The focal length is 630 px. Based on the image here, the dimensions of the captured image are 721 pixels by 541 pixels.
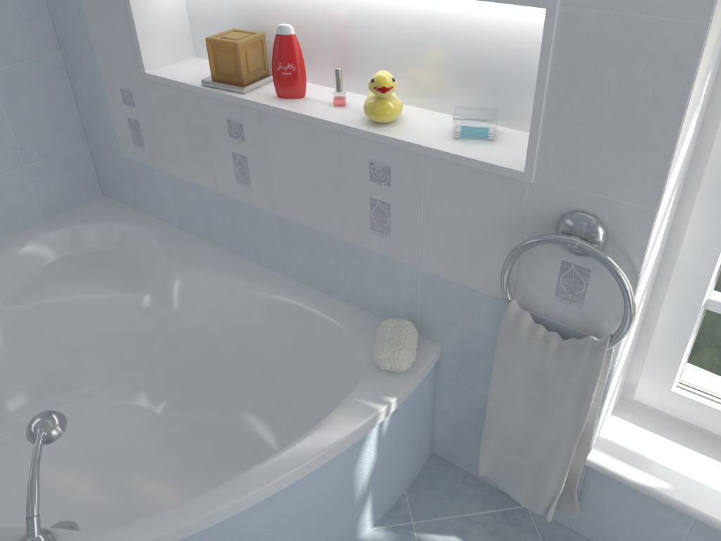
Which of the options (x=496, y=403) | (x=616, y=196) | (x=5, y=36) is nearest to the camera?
(x=616, y=196)

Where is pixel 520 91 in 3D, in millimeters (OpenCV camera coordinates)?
(362, -404, 1414)

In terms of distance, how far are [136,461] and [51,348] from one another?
1.65 ft

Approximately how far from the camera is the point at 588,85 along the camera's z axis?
1.12 m

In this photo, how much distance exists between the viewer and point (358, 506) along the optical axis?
164 centimetres

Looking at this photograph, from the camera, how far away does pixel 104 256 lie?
2.26 metres

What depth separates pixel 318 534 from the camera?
61.6 inches

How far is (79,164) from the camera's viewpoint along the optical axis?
235 centimetres

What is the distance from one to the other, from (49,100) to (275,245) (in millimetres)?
1002

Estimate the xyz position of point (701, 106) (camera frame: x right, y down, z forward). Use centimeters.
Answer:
(63, -30, 116)

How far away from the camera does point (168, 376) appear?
2.07 metres

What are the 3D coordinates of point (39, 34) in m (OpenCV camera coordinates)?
(-1.07, -0.78, 2.08)

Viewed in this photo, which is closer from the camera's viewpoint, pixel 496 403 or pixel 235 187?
pixel 496 403

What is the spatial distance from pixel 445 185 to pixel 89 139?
60.3 inches

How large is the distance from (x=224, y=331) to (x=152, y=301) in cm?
27

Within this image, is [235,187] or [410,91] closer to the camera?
[410,91]

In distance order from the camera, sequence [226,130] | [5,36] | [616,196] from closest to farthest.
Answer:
[616,196]
[226,130]
[5,36]

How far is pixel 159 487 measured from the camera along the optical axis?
1841 mm

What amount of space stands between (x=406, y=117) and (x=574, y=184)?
1.60 ft

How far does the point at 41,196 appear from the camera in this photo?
89.3 inches

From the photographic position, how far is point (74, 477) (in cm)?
188

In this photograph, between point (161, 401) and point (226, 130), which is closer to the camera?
point (226, 130)

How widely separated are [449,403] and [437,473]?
255 millimetres
